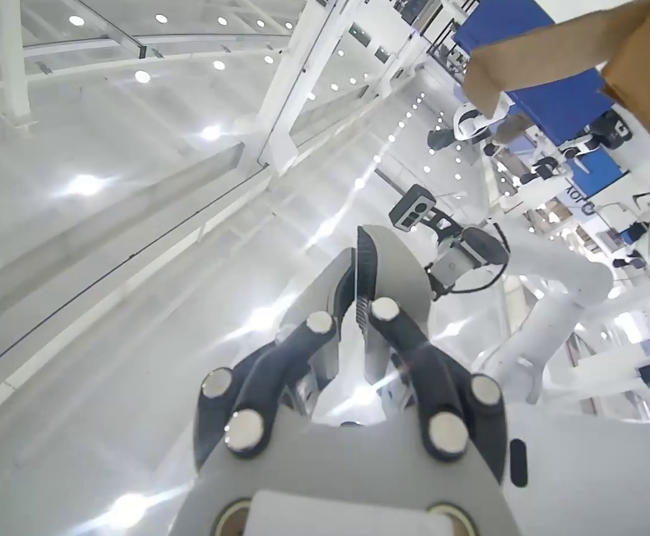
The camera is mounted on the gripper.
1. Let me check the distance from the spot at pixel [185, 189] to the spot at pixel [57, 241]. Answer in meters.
1.886
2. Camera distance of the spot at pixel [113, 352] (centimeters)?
355.3
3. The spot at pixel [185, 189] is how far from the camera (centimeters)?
450.7
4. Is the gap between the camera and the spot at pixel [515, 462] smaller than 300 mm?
No.
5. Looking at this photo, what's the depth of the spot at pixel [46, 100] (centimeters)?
309.3
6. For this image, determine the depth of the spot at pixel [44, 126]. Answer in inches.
119.7
